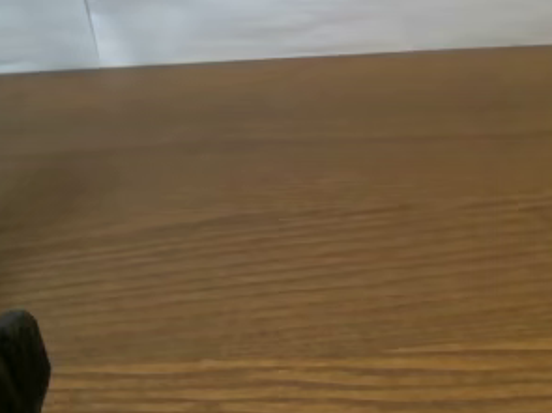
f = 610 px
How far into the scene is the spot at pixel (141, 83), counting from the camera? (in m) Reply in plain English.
Approximately 0.615 metres.

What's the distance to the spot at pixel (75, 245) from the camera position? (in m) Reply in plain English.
0.418 metres or so.

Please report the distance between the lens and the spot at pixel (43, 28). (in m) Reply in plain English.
0.634 metres, roughly.

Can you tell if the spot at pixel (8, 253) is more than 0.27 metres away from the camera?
yep

